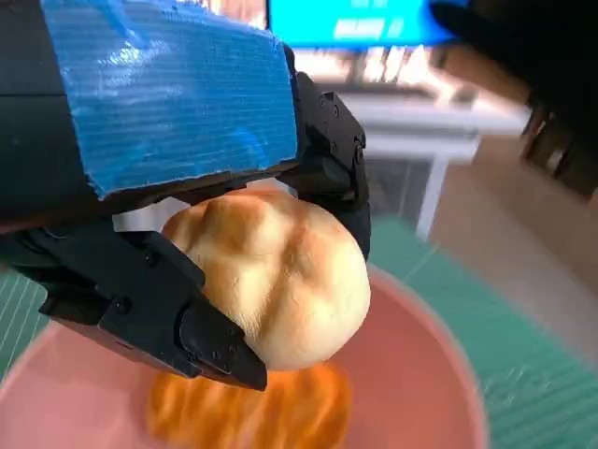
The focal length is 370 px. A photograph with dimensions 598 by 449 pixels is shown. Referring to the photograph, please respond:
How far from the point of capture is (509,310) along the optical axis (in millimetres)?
345

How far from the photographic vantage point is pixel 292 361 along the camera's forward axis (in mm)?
111

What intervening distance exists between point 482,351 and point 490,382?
3.2cm

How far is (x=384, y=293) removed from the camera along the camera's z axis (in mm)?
220

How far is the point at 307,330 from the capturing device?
10.6 cm

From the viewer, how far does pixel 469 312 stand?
340 millimetres

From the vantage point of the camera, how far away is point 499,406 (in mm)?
253

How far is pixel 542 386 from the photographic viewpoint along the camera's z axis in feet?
0.881

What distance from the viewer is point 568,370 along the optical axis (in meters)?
0.283

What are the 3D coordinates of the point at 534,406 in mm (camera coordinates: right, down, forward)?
(166, 126, 254)

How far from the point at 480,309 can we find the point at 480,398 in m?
0.109

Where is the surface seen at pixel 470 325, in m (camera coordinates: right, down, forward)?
(0.153, 0.088, 0.323)

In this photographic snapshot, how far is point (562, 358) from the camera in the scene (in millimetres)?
293

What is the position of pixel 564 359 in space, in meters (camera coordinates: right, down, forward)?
(0.216, 0.107, 0.293)
